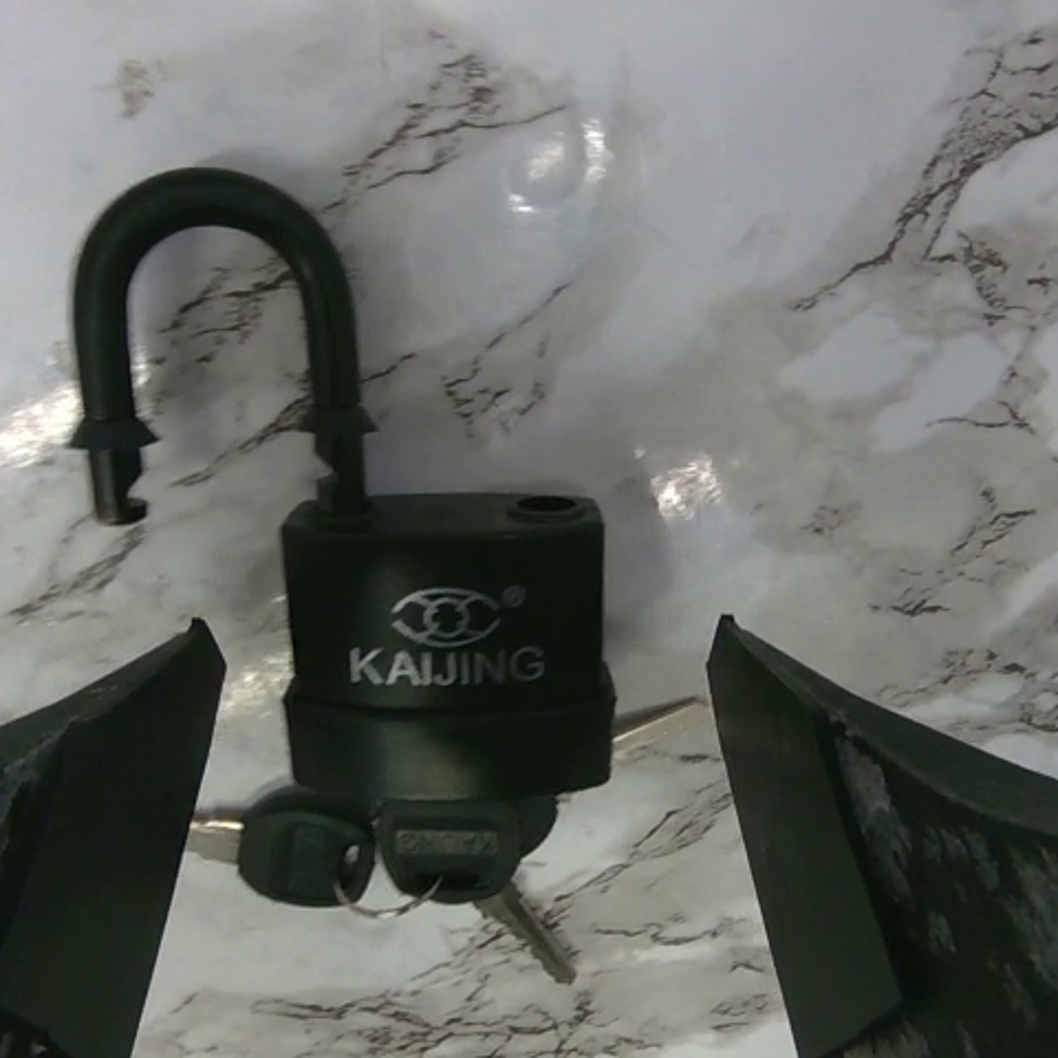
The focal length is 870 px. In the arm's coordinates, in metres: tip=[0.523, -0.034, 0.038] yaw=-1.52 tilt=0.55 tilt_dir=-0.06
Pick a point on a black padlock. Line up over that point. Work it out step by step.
Black padlock: pixel (450, 682)
Spot straight below the gripper: (462, 648)
Error right in the image ≈ -0.002 m
Error up in the image ≈ -0.002 m
Image right, in the arm's axes = (cos(yaw), sin(yaw)) = (cos(-1.52), sin(-1.52)) = (0.051, -0.999)
Image up, in the arm's axes = (-sin(yaw), cos(yaw)) = (0.999, 0.051)
Move = error right * image right + error up * image up = -0.002 * (0.051, -0.999) + (-0.002) * (0.999, 0.051) = (-0.002, 0.002) m
Target = tip + move = (0.523, -0.034) + (-0.002, 0.002) = (0.521, -0.032) m
Length of the move = sqrt((-0.002)^2 + 0.002^2) = 0.003 m
Lined up before moving (within 0.02 m)? 0.003 < 0.02, so yes
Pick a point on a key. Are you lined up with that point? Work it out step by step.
Key: pixel (508, 909)
Spot straight below the gripper: (462, 648)
Error right in the image ≈ 0.009 m
Error up in the image ≈ -0.073 m
Image right, in the arm's axes = (cos(yaw), sin(yaw)) = (cos(-1.52), sin(-1.52)) = (0.051, -0.999)
Image up, in the arm's axes = (-sin(yaw), cos(yaw)) = (0.999, 0.051)
Move = error right * image right + error up * image up = 0.009 * (0.051, -0.999) + (-0.073) * (0.999, 0.051) = (-0.072, -0.013) m
Target = tip + move = (0.523, -0.034) + (-0.072, -0.013) = (0.451, -0.047) m
Length of the move = sqrt((-0.072)^2 + (-0.013)^2) = 0.073 m
Lined up (within 0.02 m)? 0.073 >= 0.02, so no
